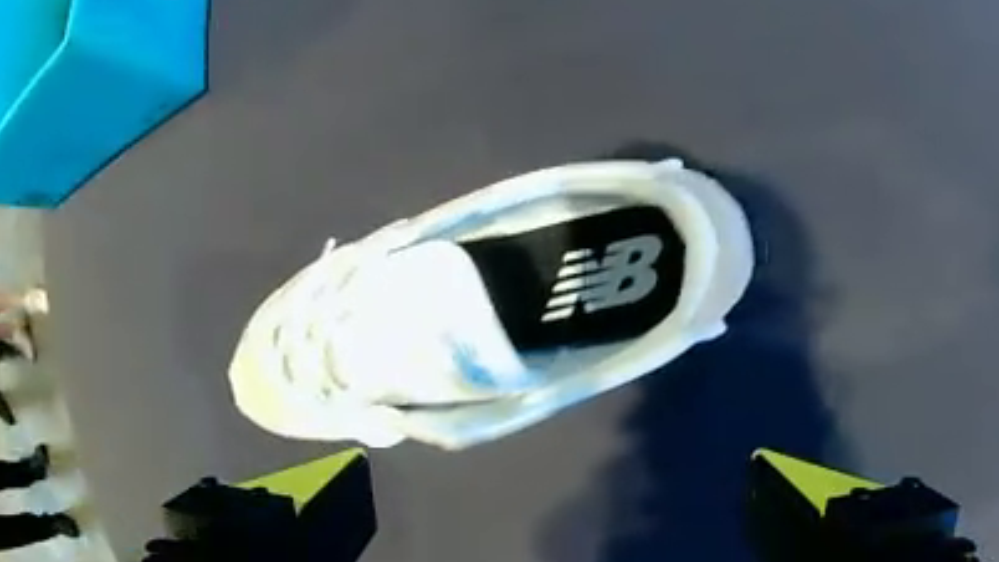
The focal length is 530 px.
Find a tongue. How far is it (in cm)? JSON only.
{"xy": [413, 336], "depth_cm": 18.8}
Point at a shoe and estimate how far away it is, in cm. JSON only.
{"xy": [530, 297], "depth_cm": 24.3}
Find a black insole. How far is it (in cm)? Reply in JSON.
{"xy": [592, 279], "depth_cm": 23.8}
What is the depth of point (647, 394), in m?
0.274
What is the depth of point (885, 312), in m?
0.253
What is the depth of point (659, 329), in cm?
19.0
